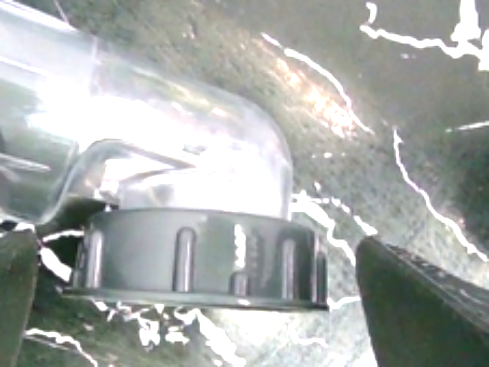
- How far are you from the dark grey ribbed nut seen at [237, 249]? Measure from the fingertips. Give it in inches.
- 1.0 inches
